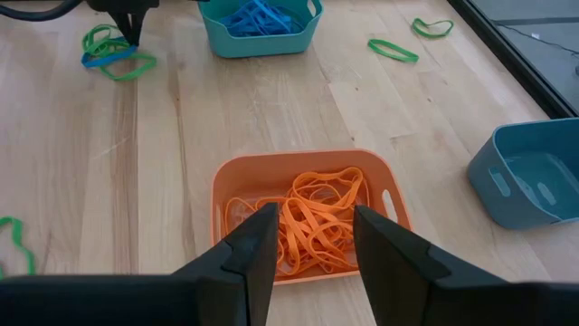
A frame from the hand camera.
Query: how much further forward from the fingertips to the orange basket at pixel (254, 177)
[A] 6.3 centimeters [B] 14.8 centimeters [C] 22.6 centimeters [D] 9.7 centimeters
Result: B
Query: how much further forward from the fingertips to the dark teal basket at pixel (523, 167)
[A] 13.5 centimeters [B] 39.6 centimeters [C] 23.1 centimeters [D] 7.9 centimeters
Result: C
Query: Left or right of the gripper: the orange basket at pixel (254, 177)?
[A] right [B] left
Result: B
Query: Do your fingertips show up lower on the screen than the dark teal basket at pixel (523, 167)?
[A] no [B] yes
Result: B
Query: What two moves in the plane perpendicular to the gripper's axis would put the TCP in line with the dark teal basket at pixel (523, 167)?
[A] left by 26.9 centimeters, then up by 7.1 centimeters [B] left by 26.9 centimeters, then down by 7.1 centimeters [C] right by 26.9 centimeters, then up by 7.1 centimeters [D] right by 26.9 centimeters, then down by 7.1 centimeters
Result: D
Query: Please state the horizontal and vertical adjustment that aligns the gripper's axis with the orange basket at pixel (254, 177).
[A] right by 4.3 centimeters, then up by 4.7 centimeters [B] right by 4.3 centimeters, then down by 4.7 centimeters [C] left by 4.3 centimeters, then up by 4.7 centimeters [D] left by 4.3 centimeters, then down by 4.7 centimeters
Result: D
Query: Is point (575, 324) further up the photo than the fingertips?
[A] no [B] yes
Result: A
